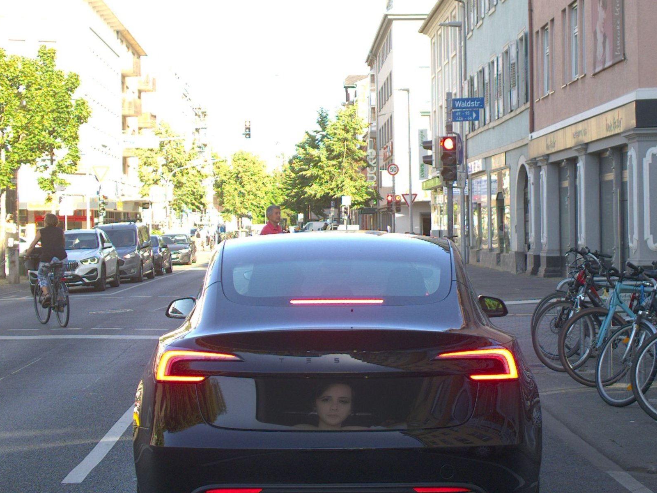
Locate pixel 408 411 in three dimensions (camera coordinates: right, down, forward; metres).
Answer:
(0.33, 0.67, 5.74)

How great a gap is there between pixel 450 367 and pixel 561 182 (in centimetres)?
3211

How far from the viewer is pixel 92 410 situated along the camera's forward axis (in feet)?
37.9

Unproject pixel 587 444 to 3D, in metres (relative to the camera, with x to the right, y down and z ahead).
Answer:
(1.81, 1.37, 9.80)

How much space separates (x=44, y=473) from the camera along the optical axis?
8.71 metres

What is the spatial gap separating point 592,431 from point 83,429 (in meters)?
3.74

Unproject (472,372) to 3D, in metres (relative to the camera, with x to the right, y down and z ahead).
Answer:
(0.58, 0.51, 5.72)

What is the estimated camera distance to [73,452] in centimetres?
941

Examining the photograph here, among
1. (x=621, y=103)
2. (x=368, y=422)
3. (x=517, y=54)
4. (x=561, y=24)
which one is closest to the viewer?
(x=368, y=422)

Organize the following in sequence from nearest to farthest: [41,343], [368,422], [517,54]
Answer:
[368,422] < [41,343] < [517,54]

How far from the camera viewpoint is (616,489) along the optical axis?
801 cm

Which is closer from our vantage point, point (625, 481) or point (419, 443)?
point (419, 443)

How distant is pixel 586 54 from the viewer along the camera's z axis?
3411 centimetres

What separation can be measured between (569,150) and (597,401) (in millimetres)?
24455

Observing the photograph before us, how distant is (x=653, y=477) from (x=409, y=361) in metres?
3.27

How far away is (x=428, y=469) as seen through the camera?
5.72 metres

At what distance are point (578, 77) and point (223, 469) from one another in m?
30.5

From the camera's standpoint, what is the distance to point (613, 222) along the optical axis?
3226cm

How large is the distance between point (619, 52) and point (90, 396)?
19.9 metres

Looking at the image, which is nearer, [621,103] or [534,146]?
[621,103]

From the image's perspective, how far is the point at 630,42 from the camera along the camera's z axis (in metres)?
28.8

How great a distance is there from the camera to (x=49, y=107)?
44.4 meters

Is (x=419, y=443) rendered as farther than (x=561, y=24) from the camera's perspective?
No
